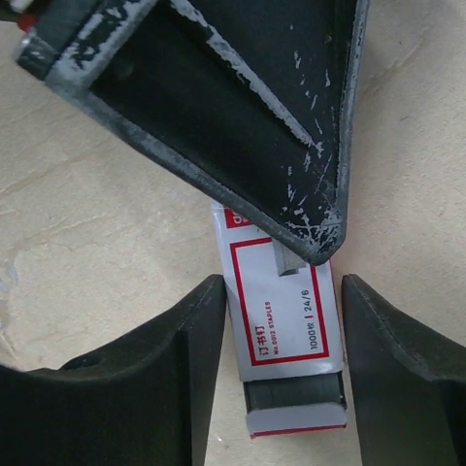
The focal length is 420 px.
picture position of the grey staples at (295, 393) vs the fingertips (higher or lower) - Lower
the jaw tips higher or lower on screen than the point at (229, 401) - Higher
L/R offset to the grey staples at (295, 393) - Right: 4mm
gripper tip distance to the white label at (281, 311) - 13mm
